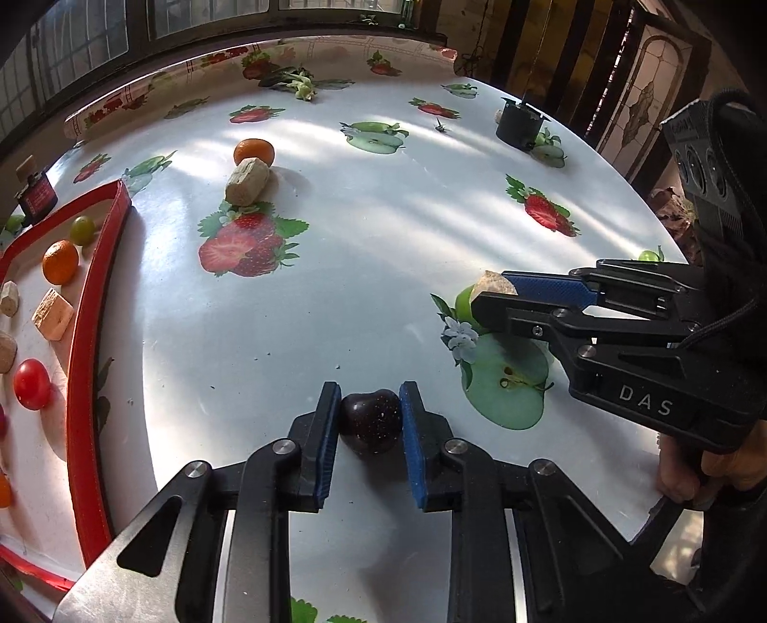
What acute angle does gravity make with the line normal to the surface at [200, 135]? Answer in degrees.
0
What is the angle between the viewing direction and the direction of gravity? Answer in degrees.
34
